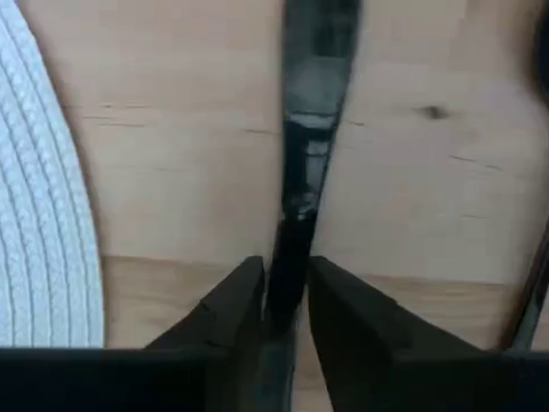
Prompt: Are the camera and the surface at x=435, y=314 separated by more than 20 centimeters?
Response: No

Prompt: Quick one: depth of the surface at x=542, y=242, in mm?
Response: The camera is 113 millimeters from the surface at x=542, y=242.

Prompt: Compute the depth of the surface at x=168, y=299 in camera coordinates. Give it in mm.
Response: I'd estimate 106 millimeters.

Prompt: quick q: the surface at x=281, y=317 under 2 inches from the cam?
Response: No

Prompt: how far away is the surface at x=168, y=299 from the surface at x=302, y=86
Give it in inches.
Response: Somewhere around 2.8 inches.

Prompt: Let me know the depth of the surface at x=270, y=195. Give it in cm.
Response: That's 10.5 centimeters.

